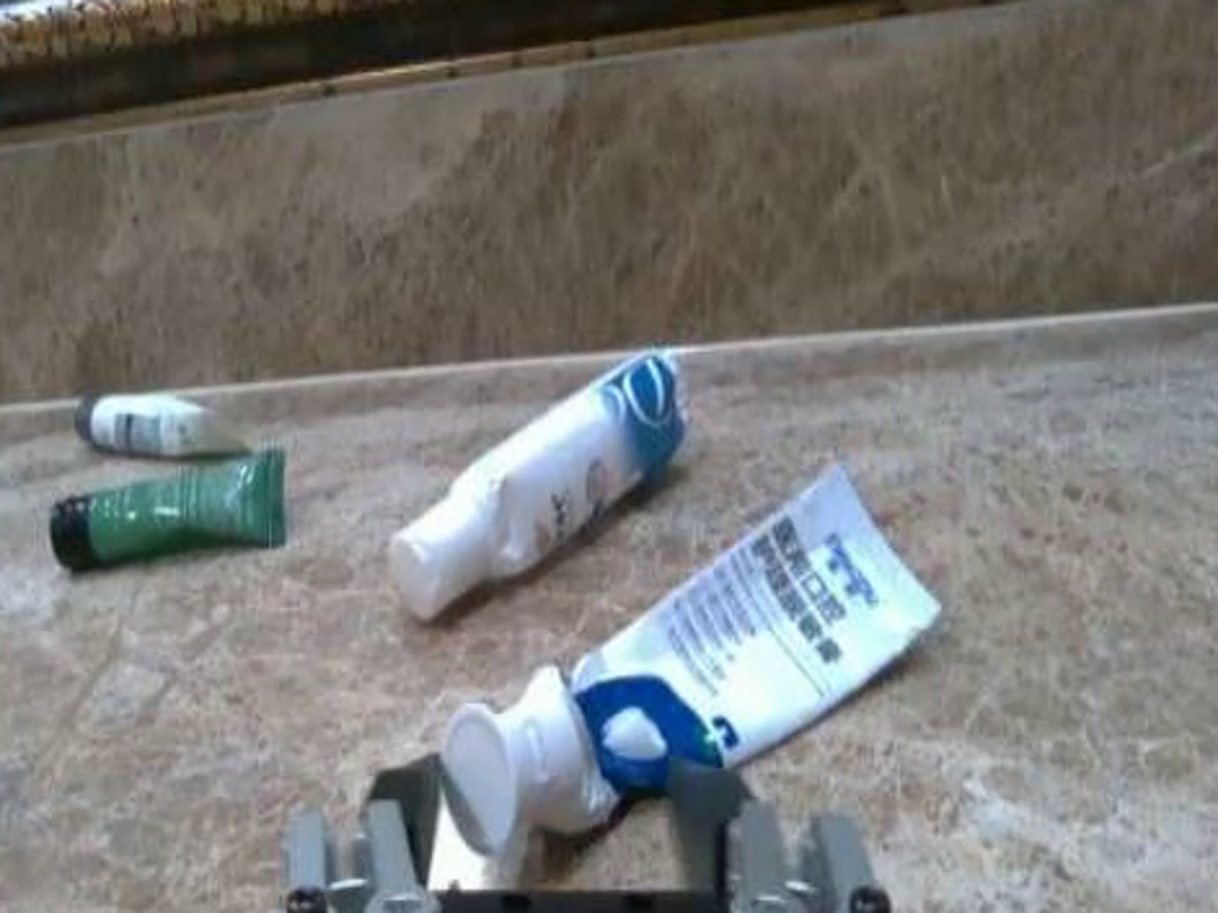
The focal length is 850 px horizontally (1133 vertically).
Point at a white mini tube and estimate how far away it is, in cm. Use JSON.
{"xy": [534, 492], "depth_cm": 31.8}
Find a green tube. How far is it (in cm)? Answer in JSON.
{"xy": [223, 505], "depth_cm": 37.0}
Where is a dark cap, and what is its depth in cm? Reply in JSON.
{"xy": [68, 526], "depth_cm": 36.4}
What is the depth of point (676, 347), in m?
0.485
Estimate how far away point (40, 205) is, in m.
0.514
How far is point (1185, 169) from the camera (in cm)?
41.9
